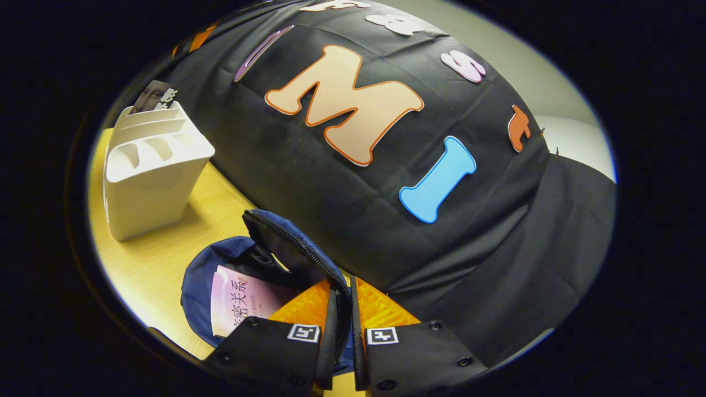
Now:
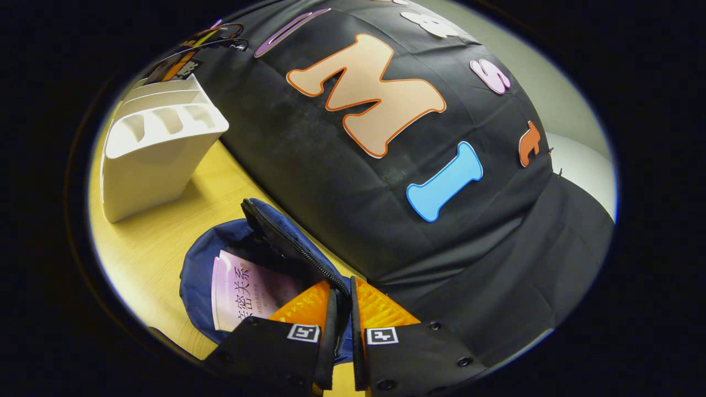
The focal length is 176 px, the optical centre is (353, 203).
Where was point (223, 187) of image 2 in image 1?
[221, 210]
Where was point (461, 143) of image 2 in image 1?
[447, 138]
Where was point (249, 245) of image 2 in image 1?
[246, 261]
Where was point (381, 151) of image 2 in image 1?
[366, 158]
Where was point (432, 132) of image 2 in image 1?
[414, 131]
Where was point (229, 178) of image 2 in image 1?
[226, 202]
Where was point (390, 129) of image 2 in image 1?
[372, 135]
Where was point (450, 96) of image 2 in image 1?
[426, 93]
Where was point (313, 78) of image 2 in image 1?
[289, 96]
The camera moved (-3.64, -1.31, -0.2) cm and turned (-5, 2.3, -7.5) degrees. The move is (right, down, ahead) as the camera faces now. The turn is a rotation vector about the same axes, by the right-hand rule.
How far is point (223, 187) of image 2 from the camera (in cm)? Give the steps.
Match in image 1: (221, 210)
Lens distortion: too large to triangulate
Depth ≈ 37.5 cm
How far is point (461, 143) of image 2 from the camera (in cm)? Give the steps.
Match in image 1: (447, 138)
Lens distortion: too large to triangulate
Depth ≈ 43.2 cm
